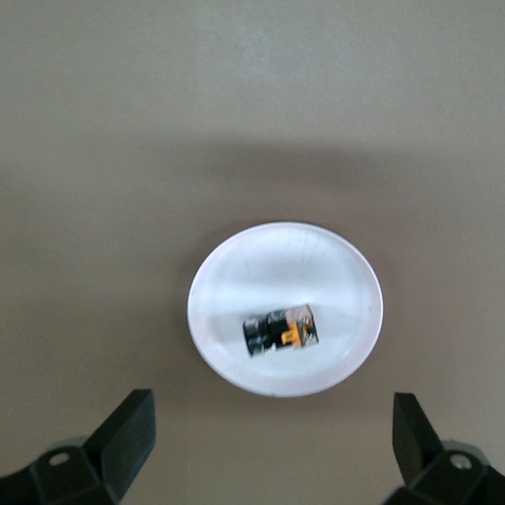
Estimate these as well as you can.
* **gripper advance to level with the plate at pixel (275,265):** 0.230 m
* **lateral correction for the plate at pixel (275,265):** left
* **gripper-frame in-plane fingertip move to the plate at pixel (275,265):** left: 0.015 m, up: 0.023 m
